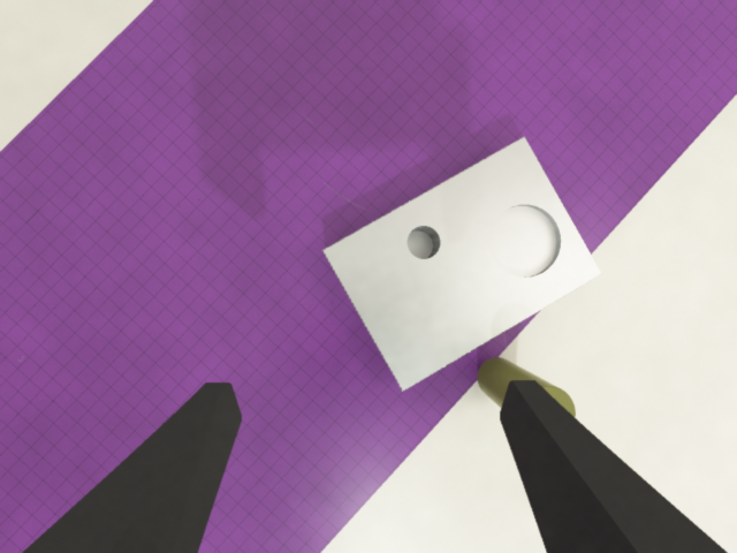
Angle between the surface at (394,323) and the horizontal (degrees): 0 deg
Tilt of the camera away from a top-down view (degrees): 2 deg
